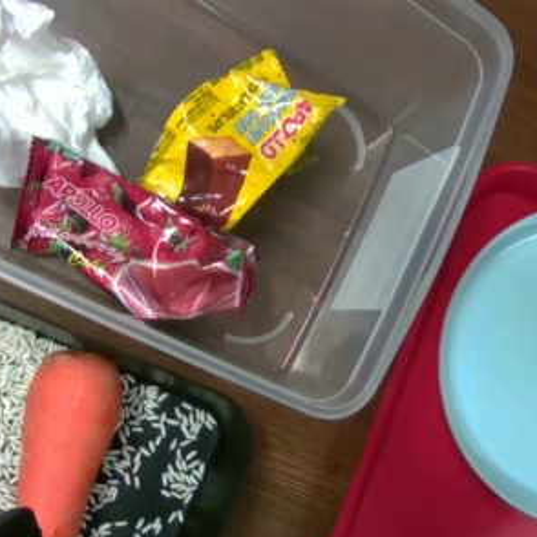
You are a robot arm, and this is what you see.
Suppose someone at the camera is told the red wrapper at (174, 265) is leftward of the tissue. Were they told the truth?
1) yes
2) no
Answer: 2
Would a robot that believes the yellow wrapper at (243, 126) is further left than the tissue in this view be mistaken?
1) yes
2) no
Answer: 1
